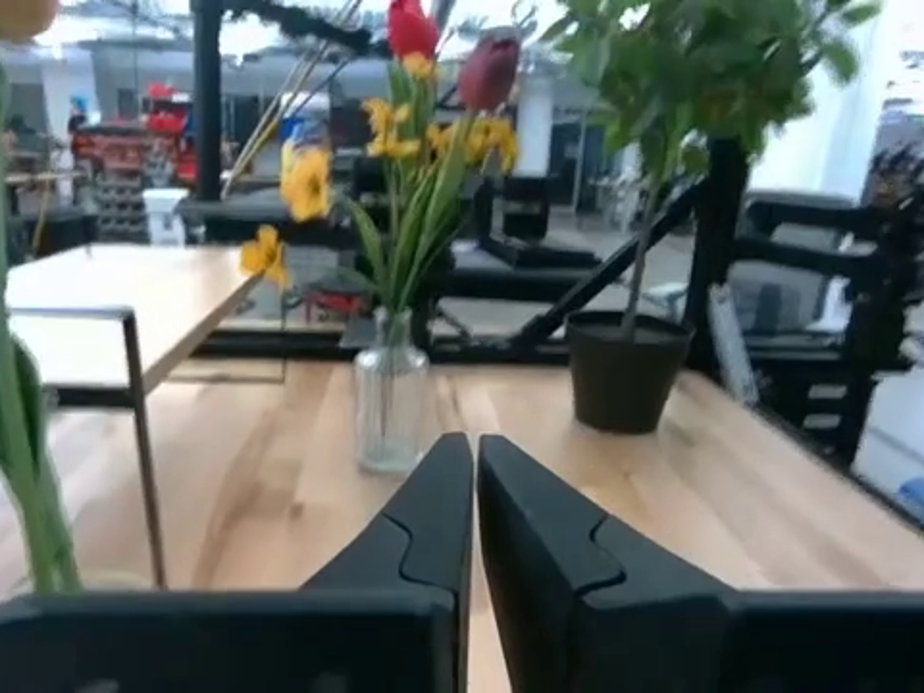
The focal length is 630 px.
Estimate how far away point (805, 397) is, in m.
0.816
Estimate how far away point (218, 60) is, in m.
1.019
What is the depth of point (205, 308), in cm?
48.6
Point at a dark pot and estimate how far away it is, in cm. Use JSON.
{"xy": [624, 372], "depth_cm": 64.3}
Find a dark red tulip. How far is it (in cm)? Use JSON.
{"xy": [486, 76], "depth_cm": 54.6}
